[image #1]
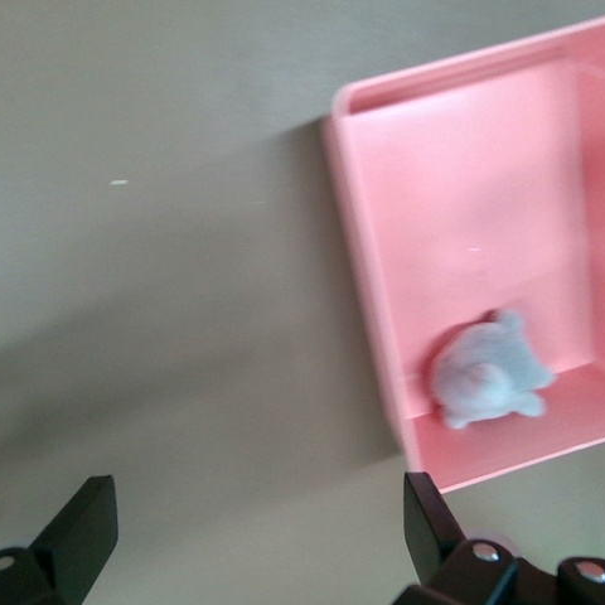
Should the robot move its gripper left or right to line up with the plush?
Right

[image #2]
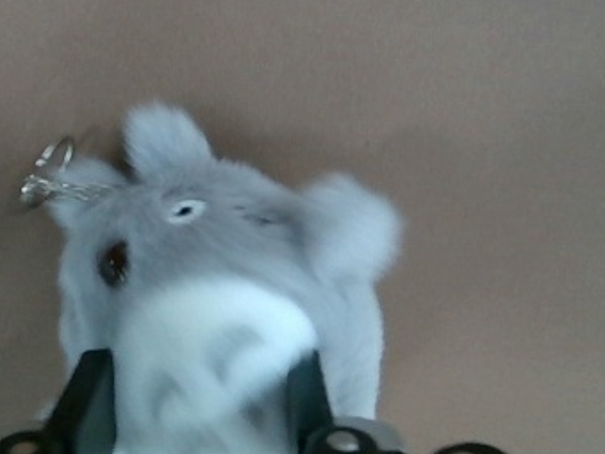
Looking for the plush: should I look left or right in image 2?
Left

